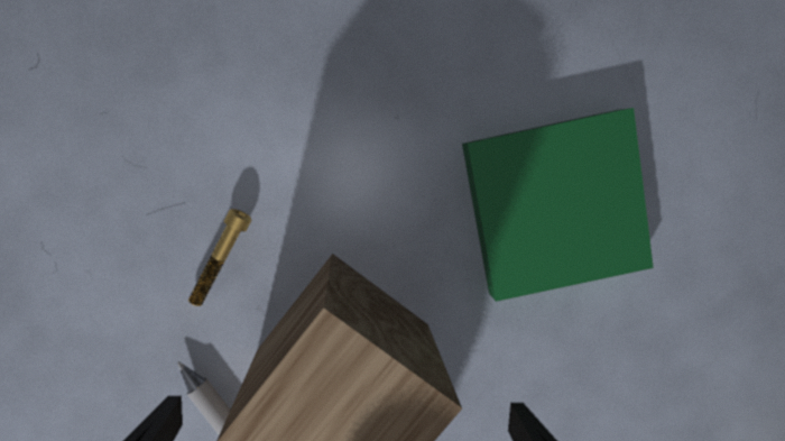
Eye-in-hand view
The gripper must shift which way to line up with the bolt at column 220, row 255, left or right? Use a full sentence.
To line up with the bolt at column 220, row 255, the gripper must shift left.
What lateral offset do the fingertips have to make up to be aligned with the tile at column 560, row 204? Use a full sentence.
The arm's lateral step to align the jaws with the tile at column 560, row 204 is 7.9 centimetres right.
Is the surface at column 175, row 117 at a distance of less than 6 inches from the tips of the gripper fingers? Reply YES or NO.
YES
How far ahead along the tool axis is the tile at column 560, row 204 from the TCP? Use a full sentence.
Projected onto the approach axis, the distance from the fingertips to the tile at column 560, row 204 comes to 6.0 centimetres.
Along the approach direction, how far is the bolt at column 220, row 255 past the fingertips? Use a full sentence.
Only counting the approach direction, the bolt at column 220, row 255 is forward of the fingertip plane by 6.0 centimetres.
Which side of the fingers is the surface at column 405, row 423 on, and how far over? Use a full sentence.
Seen from the wrist camera, the surface at column 405, row 423 is offset from the fingertips by 1.6 centimetres right.
